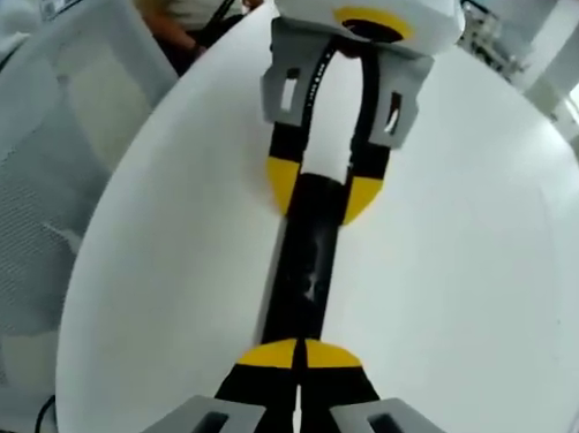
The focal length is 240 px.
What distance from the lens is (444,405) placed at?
0.136 m

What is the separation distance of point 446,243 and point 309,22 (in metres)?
0.211

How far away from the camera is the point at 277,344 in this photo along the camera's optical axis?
0.094m

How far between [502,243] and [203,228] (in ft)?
1.034

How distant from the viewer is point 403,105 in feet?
0.399

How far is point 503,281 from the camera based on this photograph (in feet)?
0.611

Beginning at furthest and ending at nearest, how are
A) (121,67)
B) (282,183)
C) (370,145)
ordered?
(121,67) > (282,183) > (370,145)

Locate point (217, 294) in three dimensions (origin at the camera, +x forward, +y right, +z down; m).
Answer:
(0.160, -0.051, 0.054)

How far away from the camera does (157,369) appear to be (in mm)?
133

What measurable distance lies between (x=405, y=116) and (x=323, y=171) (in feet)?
0.304

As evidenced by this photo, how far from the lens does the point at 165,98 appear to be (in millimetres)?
226

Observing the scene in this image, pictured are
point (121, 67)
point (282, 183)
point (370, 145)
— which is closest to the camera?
point (370, 145)

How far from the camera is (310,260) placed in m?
0.159

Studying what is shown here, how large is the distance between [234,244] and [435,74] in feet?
1.384

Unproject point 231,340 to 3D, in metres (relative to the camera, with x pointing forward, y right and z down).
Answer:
(0.150, -0.041, 0.085)

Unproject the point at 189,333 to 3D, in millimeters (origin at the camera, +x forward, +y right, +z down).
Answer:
(147, -71, 82)

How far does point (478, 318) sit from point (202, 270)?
0.253 meters

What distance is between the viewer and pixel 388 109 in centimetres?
12.5

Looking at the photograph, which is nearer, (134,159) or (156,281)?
(156,281)

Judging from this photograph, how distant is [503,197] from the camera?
0.756 feet

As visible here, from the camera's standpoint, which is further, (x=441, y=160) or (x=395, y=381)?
(x=441, y=160)

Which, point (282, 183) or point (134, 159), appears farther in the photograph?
point (134, 159)

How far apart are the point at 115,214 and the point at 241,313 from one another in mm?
136
